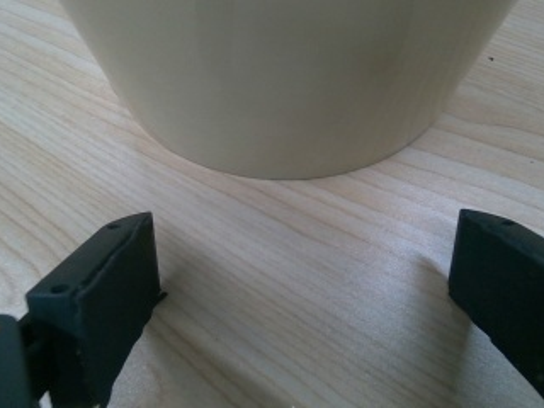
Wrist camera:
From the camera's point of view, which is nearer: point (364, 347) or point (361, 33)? Point (361, 33) is closer to the camera.
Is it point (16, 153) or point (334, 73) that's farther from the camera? Point (16, 153) is farther.
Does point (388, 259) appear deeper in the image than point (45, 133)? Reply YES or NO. NO
